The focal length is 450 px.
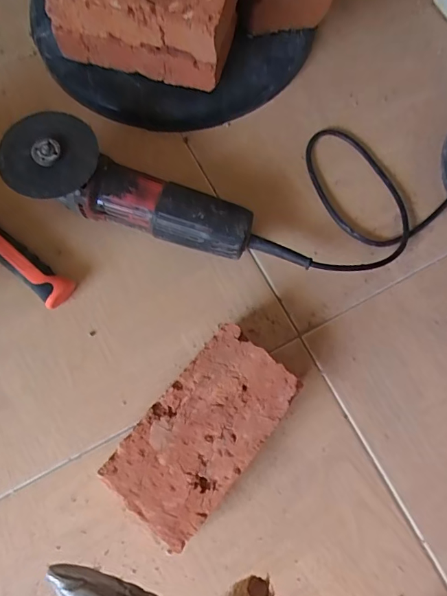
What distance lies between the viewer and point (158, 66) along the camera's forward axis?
508 millimetres

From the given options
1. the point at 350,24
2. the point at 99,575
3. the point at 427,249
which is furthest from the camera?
the point at 350,24

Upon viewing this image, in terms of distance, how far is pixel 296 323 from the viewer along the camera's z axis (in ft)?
1.666

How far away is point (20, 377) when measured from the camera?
19.04 inches

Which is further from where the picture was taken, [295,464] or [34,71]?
[34,71]

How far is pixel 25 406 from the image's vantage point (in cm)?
47.9

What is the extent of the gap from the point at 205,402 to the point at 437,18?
0.608 m

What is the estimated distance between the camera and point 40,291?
0.488 meters

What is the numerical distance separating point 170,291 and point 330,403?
0.210 metres

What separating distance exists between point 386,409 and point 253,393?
155 mm

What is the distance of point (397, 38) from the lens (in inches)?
24.19

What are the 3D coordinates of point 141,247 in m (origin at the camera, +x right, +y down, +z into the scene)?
(-0.094, -0.058, 0.517)

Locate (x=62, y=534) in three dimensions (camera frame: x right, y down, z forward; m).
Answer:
(-0.155, 0.227, 0.448)

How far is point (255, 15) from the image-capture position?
0.501 m

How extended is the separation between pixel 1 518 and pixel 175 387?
214mm

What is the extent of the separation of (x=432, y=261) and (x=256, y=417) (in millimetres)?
280

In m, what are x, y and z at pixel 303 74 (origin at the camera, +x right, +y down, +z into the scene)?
(0.102, -0.287, 0.570)

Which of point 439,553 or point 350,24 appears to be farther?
point 350,24

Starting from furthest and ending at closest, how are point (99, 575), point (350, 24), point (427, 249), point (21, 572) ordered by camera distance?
point (350, 24) → point (427, 249) → point (21, 572) → point (99, 575)

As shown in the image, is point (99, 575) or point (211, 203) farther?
point (211, 203)

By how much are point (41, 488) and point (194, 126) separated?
0.438 metres

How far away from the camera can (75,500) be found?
456 millimetres

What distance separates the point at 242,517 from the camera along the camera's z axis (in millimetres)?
456
